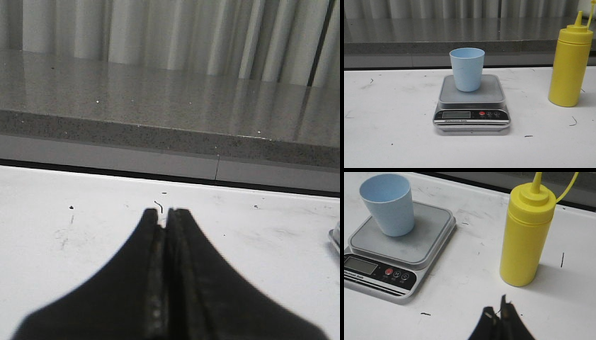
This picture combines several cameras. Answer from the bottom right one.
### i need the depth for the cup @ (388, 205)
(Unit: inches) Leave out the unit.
14.7

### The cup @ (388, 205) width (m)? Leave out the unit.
0.069

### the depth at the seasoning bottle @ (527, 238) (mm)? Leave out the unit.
343

